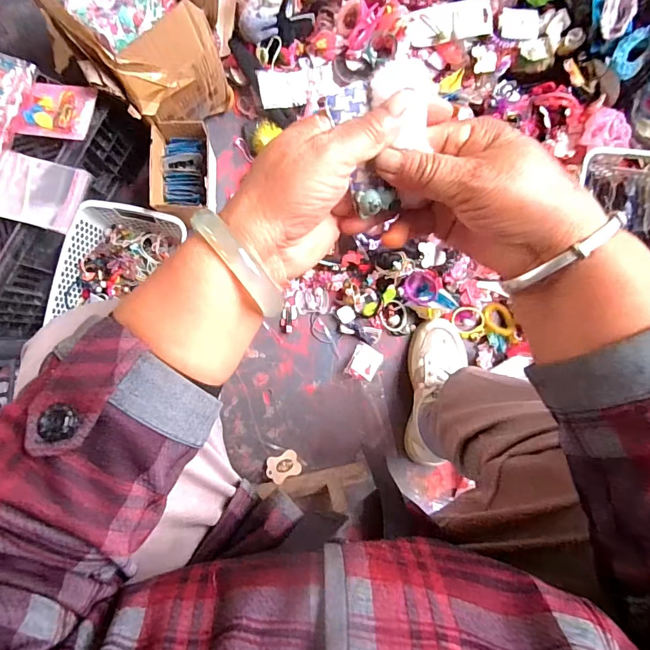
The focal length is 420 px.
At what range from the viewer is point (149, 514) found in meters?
0.230

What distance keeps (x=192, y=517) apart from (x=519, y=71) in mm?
890

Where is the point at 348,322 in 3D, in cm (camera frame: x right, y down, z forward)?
(3.4, -0.7, 74.7)

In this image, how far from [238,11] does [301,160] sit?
715 millimetres

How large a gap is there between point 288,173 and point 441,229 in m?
0.118

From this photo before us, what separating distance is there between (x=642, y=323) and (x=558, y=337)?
0.041 metres

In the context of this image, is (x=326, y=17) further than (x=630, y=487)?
Yes

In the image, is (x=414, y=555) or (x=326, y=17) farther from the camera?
(x=326, y=17)

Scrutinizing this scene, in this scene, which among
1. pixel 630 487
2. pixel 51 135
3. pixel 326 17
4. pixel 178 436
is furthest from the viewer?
pixel 326 17

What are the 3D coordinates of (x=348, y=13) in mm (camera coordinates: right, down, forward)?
(35, -545, 704)

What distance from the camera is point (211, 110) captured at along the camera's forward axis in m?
0.721

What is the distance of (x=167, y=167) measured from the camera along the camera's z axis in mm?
645

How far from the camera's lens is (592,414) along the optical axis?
24.7cm

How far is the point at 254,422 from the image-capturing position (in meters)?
0.743

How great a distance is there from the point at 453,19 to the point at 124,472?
2.785 ft

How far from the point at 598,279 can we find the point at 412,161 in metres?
0.108

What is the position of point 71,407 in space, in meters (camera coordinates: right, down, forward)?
(-0.122, 0.039, 0.185)

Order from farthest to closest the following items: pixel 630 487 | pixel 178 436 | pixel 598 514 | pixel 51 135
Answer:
pixel 51 135 → pixel 598 514 → pixel 630 487 → pixel 178 436

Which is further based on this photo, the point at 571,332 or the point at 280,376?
the point at 280,376

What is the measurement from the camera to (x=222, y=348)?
0.225 m

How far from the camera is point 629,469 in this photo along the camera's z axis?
240 mm

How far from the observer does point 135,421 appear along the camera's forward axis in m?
0.200

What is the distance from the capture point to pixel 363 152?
21.6 cm
